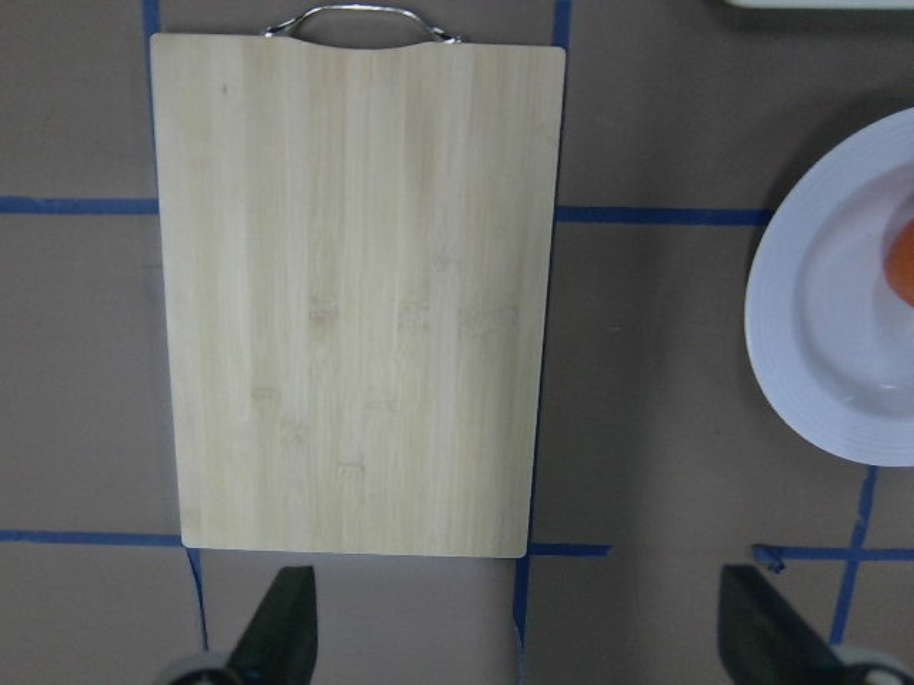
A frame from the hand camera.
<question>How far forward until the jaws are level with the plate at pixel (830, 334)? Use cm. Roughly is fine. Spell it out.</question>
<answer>Twenty-eight centimetres</answer>
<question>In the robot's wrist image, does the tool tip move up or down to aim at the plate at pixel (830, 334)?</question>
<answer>Up</answer>
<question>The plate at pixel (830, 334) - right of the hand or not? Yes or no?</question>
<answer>Yes</answer>
